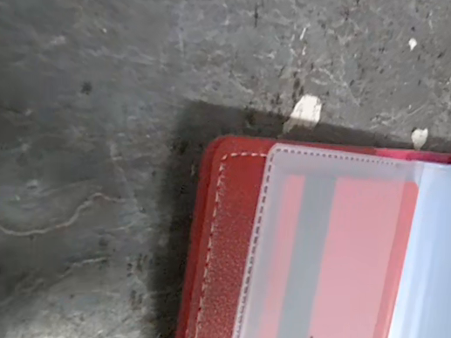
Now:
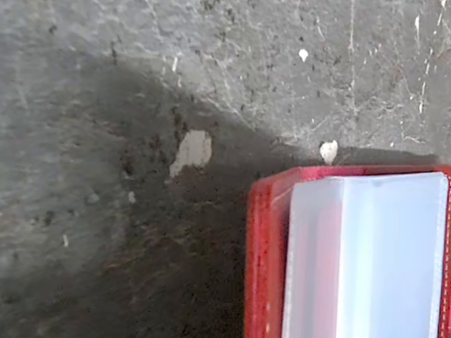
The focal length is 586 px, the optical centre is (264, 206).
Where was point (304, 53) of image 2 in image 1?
[413, 42]
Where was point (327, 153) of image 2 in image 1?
[418, 138]
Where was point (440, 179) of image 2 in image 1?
out of view
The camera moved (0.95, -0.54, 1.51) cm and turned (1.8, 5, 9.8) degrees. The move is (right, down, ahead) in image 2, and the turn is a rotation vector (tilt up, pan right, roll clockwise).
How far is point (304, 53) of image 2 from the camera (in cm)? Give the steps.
Match in image 1: (413, 42)
Lens distortion: small, but non-square pixels can throw off triangulation
Depth by eye ≈ 15.4 cm
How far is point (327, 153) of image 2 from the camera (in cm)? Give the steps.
Match in image 1: (418, 138)
Lens distortion: small
Corrected for the turn = (418, 138) rotated by (-1.8, -5, -9.8) degrees = (352, 137)
Disparity in x = 352 - 327 = 25 px
Pixels from centre = 352 - 264 = 88 px
Depth = (focal length · move right - pixels from centre · move ahead) / disparity = (586 · 0.95 - 88 · 1.51) / 25 = (556.7 - 132.88) / 25 = 423.82 / 25 = 17.0 cm
